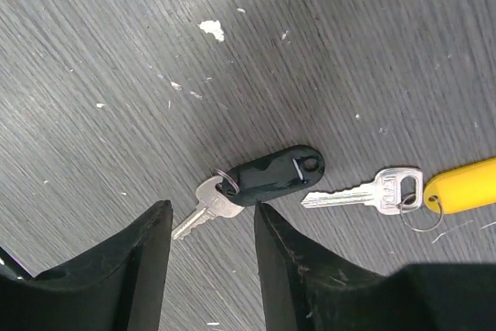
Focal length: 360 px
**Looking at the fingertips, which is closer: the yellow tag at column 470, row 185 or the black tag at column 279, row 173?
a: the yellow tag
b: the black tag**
b: the black tag

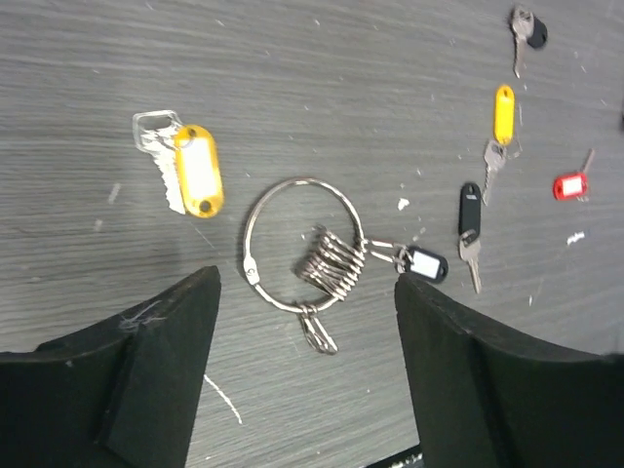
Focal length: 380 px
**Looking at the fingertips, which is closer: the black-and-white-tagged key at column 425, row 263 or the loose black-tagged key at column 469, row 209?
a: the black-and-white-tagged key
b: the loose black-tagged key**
a: the black-and-white-tagged key

